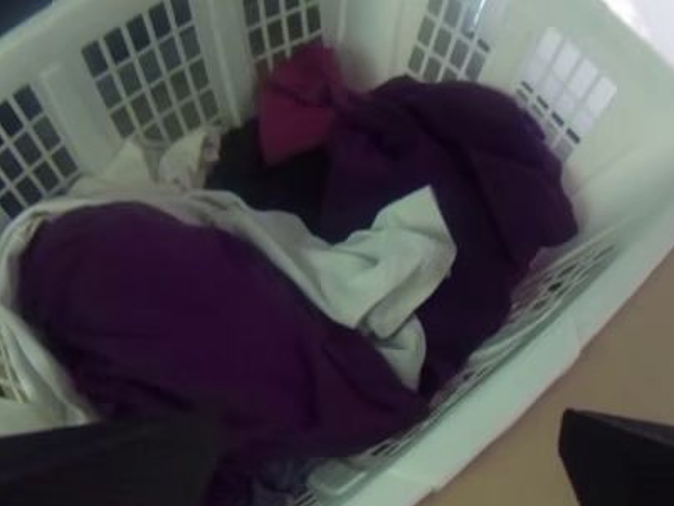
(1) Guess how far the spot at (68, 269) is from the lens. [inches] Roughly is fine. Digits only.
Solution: 15
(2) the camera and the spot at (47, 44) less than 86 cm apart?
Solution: yes
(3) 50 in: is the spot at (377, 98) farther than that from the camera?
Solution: no
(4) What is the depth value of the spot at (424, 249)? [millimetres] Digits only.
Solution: 409
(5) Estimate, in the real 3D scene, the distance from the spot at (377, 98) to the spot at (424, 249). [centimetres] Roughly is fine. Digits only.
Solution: 20
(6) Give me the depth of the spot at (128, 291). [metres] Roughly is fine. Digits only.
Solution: 0.37
